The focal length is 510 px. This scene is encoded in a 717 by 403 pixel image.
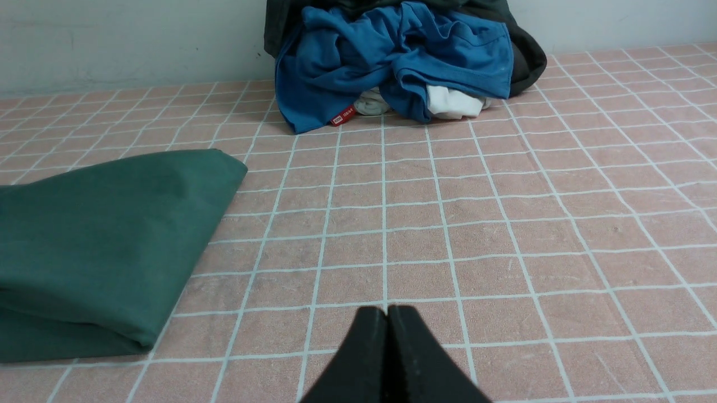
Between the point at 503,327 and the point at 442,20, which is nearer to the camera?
the point at 503,327

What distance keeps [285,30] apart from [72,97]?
0.379 m

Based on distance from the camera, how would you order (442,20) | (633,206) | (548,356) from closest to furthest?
(548,356), (633,206), (442,20)

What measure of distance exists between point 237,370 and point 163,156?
8.46 inches

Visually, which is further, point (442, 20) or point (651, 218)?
point (442, 20)

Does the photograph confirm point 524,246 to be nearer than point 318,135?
Yes

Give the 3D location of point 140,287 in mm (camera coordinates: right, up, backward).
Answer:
(-137, -54, -326)

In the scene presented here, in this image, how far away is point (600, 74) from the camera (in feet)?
2.088

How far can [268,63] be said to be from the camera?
0.752m

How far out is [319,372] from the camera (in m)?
0.297

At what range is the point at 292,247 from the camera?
1.319ft

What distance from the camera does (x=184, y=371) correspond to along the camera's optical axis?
1.012 feet

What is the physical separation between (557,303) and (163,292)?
0.254 meters

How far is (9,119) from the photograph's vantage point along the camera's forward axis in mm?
717

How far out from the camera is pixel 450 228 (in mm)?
402

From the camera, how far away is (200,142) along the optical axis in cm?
58.6

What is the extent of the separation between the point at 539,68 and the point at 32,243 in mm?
525

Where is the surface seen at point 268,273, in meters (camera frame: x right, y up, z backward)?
(-0.066, -0.053, -0.378)

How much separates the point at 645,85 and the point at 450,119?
236 mm

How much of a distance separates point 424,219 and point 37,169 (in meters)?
0.437

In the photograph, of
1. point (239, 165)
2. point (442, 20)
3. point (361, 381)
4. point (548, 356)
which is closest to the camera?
point (361, 381)

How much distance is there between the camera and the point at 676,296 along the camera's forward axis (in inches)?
12.56

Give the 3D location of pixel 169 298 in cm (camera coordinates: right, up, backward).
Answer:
(-12.4, -6.4, -33.9)
